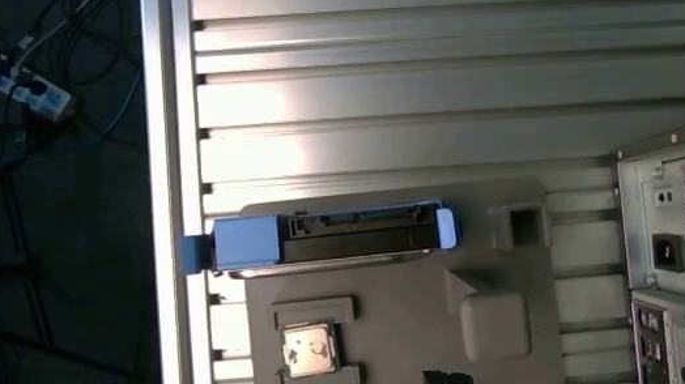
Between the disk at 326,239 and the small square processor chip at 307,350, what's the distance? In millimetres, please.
162 millimetres
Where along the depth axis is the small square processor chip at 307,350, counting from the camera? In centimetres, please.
35.0 centimetres
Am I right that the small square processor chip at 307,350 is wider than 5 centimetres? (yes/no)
No
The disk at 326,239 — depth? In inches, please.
8.6 inches
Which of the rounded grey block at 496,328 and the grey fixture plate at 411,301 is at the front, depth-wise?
The rounded grey block
